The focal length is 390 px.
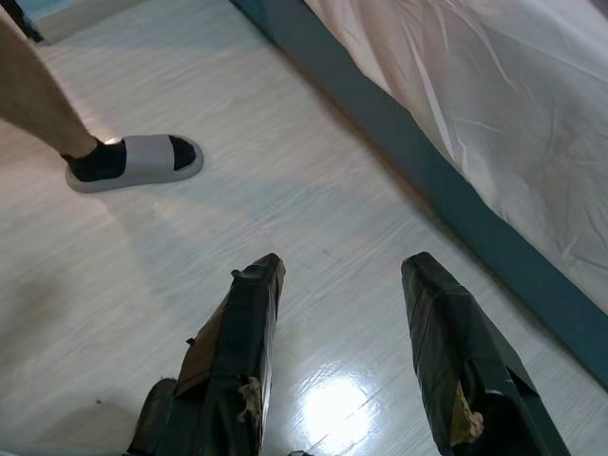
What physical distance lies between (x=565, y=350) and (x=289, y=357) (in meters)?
0.457

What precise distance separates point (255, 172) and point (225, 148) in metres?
0.086

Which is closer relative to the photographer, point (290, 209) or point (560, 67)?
point (560, 67)

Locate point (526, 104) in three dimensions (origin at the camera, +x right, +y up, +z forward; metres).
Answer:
(0.229, 0.122, 0.396)

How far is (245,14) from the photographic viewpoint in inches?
37.92

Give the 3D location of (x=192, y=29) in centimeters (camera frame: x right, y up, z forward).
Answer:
(-27.8, 47.6, 94.1)

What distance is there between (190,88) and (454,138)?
0.614m

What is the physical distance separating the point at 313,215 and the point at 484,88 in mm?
384

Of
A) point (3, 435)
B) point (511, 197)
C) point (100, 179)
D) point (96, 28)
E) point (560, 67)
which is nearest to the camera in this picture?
point (560, 67)

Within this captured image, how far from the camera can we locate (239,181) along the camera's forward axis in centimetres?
76.4

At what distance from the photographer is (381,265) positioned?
693 mm

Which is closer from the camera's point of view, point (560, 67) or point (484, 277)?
point (560, 67)

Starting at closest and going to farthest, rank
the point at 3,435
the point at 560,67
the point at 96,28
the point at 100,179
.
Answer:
the point at 560,67 < the point at 3,435 < the point at 100,179 < the point at 96,28

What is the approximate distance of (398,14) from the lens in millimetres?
476

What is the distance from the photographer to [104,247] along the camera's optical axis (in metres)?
0.707

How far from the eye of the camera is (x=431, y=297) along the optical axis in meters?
0.081

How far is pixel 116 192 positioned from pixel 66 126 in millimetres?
174

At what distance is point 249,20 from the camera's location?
0.956 m

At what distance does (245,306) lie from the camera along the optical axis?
0.075 meters

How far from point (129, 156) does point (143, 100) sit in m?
0.204

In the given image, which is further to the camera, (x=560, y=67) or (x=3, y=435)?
(x=3, y=435)

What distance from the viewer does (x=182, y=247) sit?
2.316 ft

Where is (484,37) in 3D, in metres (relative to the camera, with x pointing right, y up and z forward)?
(0.187, 0.193, 0.398)
